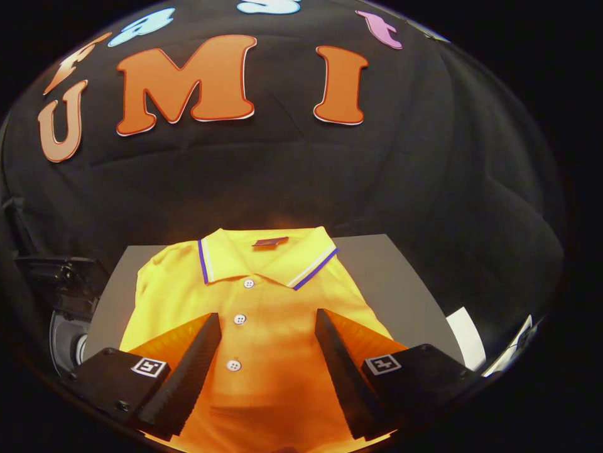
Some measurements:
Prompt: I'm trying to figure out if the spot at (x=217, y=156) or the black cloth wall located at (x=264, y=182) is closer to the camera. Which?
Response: The spot at (x=217, y=156).

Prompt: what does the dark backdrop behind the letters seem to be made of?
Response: black fabric

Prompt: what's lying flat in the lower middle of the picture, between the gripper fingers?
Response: a polo shirt

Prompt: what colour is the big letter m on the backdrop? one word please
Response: orange

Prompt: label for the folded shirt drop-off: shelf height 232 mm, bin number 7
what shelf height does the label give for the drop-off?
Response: the label gives a shelf height of 232 mm.

